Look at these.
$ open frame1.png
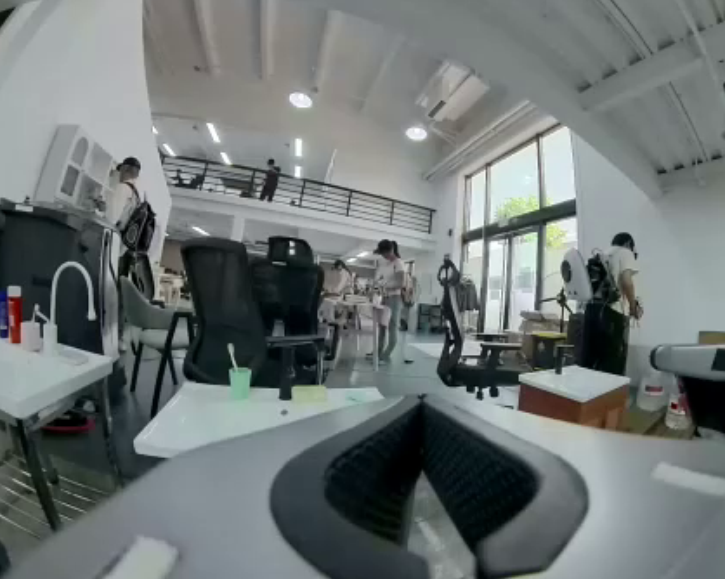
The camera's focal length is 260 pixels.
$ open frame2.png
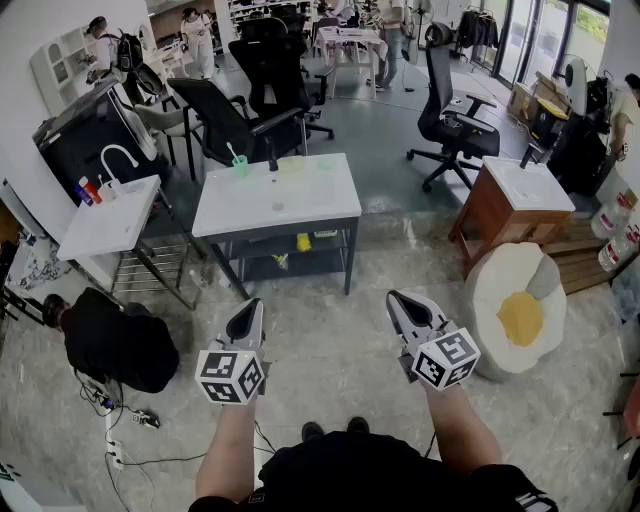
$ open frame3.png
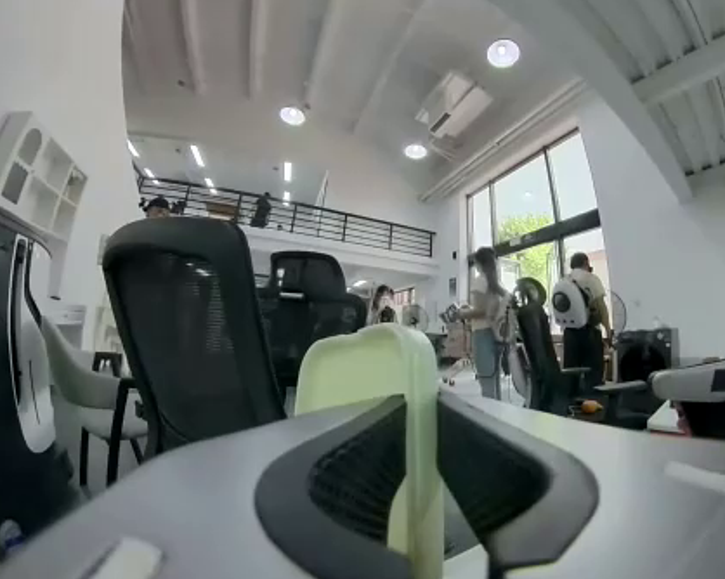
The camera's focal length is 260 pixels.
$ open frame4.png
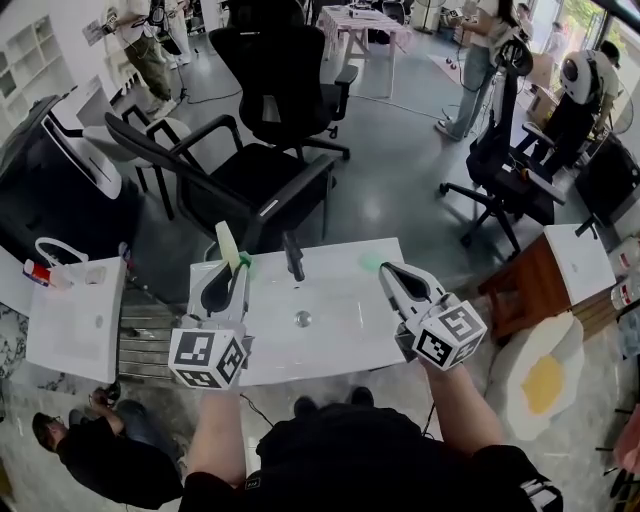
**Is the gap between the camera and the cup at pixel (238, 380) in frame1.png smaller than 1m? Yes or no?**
Yes.

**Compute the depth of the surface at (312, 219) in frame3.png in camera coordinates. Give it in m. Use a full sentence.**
The picture puts the surface at (312, 219) in frame3.png at a depth of 6.38m.

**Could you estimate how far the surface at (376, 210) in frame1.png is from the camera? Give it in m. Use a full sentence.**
The surface at (376, 210) in frame1.png has a depth from the camera of 7.10m.

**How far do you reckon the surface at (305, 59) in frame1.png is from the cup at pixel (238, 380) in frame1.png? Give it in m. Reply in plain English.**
Straight-line distance, the surface at (305, 59) in frame1.png to the cup at pixel (238, 380) in frame1.png: 7.04m.

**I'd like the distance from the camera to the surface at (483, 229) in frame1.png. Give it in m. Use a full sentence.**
The surface at (483, 229) in frame1.png sits 5.66m from the camera.

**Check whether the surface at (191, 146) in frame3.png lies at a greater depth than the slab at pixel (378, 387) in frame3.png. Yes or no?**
Yes.

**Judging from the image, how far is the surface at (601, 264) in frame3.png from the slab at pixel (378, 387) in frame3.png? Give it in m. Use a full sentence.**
A straight line from the surface at (601, 264) in frame3.png to the slab at pixel (378, 387) in frame3.png would be 4.60m long.

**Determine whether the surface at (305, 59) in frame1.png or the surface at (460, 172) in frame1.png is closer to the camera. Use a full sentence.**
Looking at the surface at (305, 59) in frame1.png and the surface at (460, 172) in frame1.png, what sits nearer the lens is the surface at (305, 59) in frame1.png.

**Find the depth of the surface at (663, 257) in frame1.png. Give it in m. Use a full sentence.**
The camera's distance to the surface at (663, 257) in frame1.png comes out to 1.83m.

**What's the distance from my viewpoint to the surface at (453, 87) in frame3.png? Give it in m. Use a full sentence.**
The camera depth at the surface at (453, 87) in frame3.png is 3.84m.

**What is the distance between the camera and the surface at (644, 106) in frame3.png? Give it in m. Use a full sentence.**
The surface at (644, 106) in frame3.png is at a depth of 0.88m.

